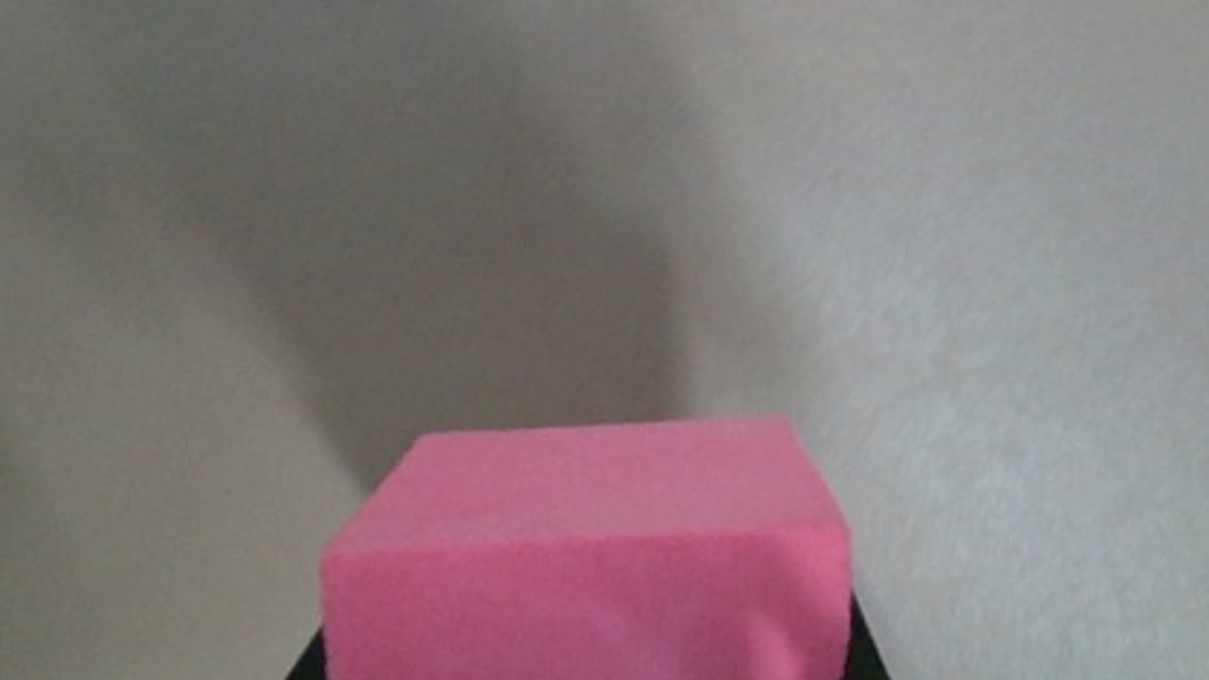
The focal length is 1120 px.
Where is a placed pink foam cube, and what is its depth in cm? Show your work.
Location: (588, 623)
Edge pixels: (328, 662), (843, 662)
Apparent size = 843 - 328 = 515 px
Real size ~ 5.8 cm
Depth = focal length * real size / apparent size = 1120 * 5.8 / 515 = 12.6 cm
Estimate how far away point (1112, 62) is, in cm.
22.3
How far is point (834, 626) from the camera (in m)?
0.12
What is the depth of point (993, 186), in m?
0.23
